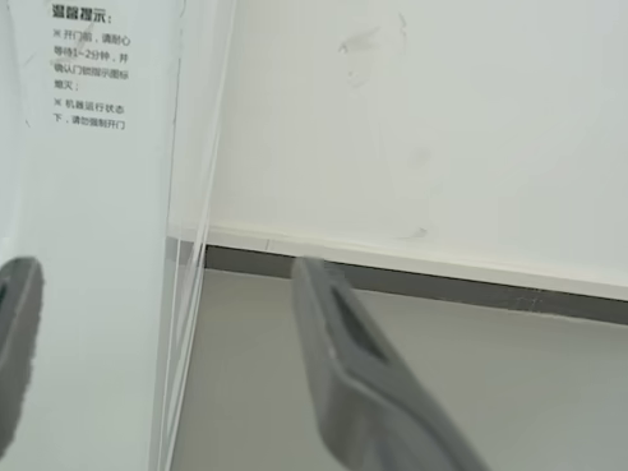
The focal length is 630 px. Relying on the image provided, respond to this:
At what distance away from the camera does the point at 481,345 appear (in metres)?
0.96

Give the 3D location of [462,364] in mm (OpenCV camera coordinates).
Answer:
(194, 174, 919)

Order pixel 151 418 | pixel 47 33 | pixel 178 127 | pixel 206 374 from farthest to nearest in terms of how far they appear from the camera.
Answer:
pixel 206 374, pixel 151 418, pixel 178 127, pixel 47 33

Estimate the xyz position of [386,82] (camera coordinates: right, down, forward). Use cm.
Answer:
(8.8, -20.0, 86.3)

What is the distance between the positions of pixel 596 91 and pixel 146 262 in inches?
29.75

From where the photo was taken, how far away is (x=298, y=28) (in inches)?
32.47

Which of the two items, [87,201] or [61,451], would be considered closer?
[87,201]

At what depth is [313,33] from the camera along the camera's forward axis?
2.721 ft

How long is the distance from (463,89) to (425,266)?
26.0cm

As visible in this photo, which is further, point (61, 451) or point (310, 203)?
point (310, 203)

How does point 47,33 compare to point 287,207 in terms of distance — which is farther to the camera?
point 287,207

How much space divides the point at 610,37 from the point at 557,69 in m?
0.06

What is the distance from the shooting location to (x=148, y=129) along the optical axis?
24.2 cm

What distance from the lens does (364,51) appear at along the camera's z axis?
33.20 inches

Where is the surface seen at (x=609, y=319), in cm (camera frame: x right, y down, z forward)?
(42.8, 12.6, 105.6)

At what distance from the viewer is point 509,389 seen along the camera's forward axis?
892 mm

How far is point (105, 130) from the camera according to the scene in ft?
0.79

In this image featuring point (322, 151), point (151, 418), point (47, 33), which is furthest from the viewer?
point (322, 151)

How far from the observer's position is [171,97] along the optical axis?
23.8 cm

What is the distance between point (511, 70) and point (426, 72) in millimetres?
99

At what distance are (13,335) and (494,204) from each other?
36.09 inches

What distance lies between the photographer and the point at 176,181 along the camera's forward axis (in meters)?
0.27
